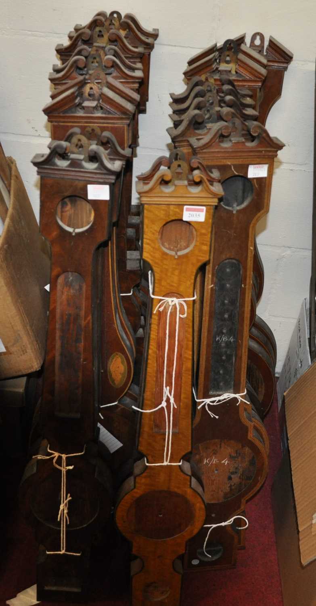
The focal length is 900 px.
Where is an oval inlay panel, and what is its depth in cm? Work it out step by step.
Position in the image: (160, 514)
Edges: (127, 517), (192, 511)
Span in pixels = sqrt((192 - 127)^2 + (517 - 511)^2) = 65 px
Actual span ≈ 16.4 cm
Depth = focal length * actual span / span in pixels = 900 * 16.4 / 65 = 227.1 cm
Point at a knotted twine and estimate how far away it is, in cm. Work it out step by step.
Position in the image: (63, 495)
Edges: (59, 453), (65, 554)
Span in pixels = sqrt((65 - 59)^2 + (554 - 453)^2) = 101 px
Actual span ≈ 26.2 cm
Depth = focal length * actual span / span in pixels = 900 * 26.2 / 101 = 233.5 cm
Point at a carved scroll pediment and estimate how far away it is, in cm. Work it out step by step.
Position in the image: (178, 173)
Edges: (138, 175), (219, 174)
Span in pixels = sqrt((219 - 138)^2 + (175 - 174)^2) = 81 px
Actual span ≈ 17.6 cm
Depth = focal length * actual span / span in pixels = 900 * 17.6 / 81 = 195.6 cm
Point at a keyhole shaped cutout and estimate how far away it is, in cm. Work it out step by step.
Position in the image: (74, 214)
Edges: (57, 205), (91, 224)
Span in pixels = sqrt((91 - 57)^2 + (224 - 205)^2) = 39 px
Actual span ≈ 8.7 cm
Depth = focal length * actual span / span in pixels = 900 * 8.7 / 39 = 200.8 cm
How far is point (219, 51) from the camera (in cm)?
244.5
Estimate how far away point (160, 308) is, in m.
2.014
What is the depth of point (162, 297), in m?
2.005
